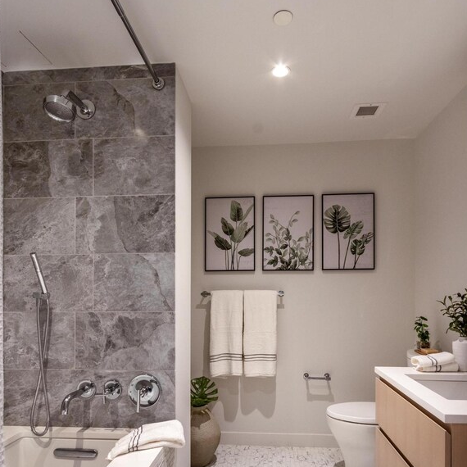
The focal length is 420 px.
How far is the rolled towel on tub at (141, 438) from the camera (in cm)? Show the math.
Edges: (108, 452), (185, 438)
True span: about 34.8 cm
Span in the image = sqrt((185 - 108)^2 + (452 - 438)^2) = 78 px
Distance from the camera = focal length * true span / span in the image = 420 * 34.8 / 78 = 187.4 cm
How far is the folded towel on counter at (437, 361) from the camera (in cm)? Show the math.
Edges: (410, 363), (457, 362)
True span: about 22.7 cm
Span in the image = sqrt((457 - 410)^2 + (363 - 362)^2) = 47 px
Distance from the camera = focal length * true span / span in the image = 420 * 22.7 / 47 = 202.9 cm
